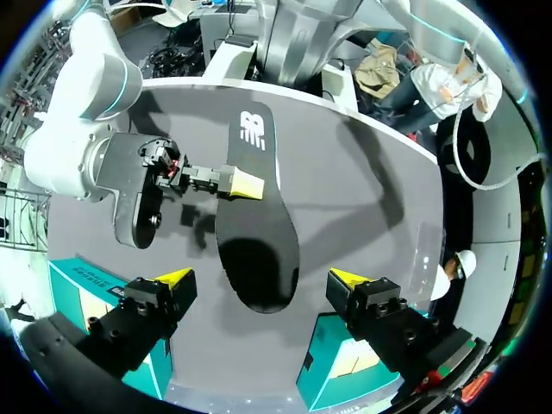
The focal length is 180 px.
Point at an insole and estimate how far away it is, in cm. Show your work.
Location: (257, 241)
Edge pixels: (217, 216), (282, 203)
Size in the image = √((282 − 217)² + (216 − 203)²) = 66 px
Real size ≈ 7.3 cm
Distance from the camera = focal length × real size ÷ size in the image = 180 × 7.3 ÷ 66 = 19.9 cm
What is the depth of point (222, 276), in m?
0.396
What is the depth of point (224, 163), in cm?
43.1
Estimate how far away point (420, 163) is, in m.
0.568
